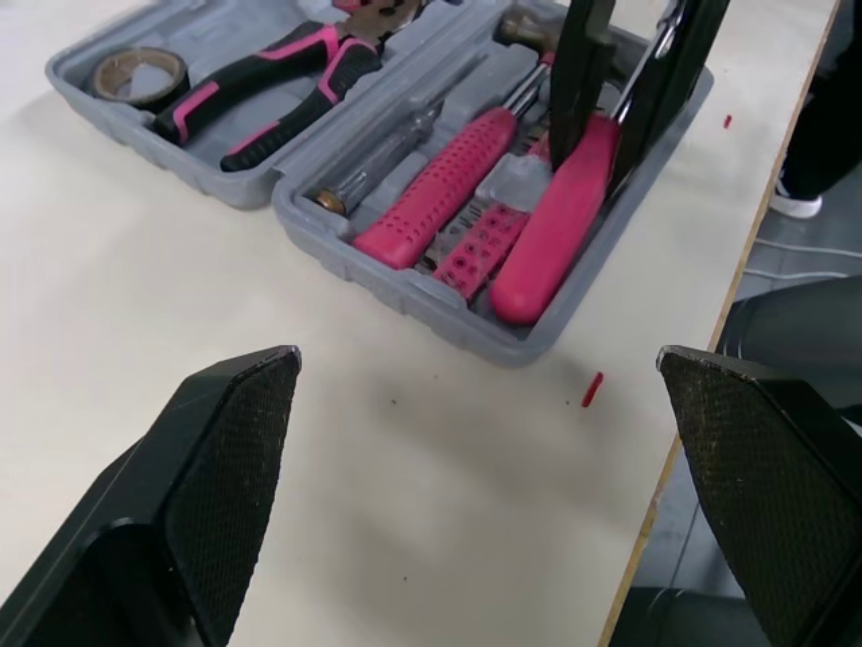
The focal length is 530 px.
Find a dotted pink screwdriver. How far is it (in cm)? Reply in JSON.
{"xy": [438, 189], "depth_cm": 21.0}
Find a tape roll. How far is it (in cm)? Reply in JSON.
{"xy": [139, 70], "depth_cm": 24.5}
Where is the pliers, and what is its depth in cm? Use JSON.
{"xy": [245, 77], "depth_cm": 24.0}
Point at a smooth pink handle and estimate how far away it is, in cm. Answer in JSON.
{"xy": [559, 217], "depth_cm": 19.7}
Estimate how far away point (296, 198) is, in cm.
20.3
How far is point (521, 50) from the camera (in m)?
0.267
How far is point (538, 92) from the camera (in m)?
0.255
